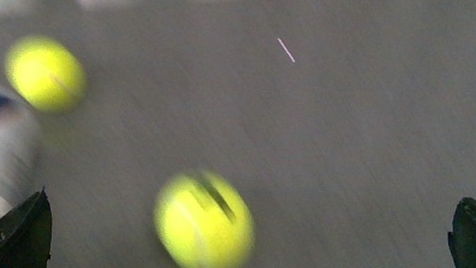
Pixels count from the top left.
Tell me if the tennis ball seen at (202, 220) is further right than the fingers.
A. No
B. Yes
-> A
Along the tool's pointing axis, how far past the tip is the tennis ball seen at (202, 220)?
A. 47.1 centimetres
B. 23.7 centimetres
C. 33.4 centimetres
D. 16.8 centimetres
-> D
